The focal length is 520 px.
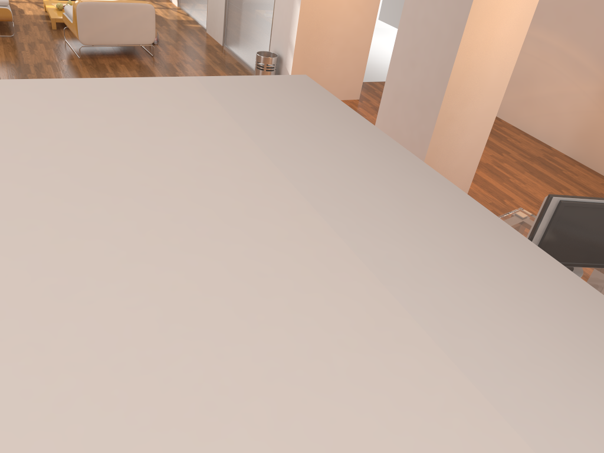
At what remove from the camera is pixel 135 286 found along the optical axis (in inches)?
8.4

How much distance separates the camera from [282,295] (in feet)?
0.73

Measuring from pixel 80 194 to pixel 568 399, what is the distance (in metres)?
0.24

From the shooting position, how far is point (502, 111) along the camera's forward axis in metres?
6.61

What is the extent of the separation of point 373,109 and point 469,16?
2733 mm

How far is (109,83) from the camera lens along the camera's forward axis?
39cm

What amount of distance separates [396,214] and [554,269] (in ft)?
0.28

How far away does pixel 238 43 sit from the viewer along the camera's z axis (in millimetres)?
7054

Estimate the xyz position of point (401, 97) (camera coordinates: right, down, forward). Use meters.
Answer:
(0.81, -1.05, 4.24)

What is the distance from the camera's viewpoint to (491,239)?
0.94ft

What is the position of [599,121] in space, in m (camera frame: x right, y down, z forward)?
(3.15, -1.11, 5.54)

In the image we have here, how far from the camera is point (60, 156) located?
0.29m

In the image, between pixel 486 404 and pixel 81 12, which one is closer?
pixel 486 404

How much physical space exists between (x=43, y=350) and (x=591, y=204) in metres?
2.50

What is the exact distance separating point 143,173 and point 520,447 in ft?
0.73

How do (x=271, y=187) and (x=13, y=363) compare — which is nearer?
(x=13, y=363)

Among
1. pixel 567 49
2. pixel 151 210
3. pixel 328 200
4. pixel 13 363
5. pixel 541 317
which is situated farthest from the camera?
pixel 567 49

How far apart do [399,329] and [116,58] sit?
6.94 metres

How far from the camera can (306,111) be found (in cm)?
41

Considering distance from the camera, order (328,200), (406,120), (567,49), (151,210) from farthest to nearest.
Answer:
1. (567,49)
2. (406,120)
3. (328,200)
4. (151,210)

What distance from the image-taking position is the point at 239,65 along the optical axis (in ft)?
22.6

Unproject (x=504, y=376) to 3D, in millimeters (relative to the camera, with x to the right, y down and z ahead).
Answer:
(78, 58, 203)

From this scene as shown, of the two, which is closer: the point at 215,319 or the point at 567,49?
the point at 215,319
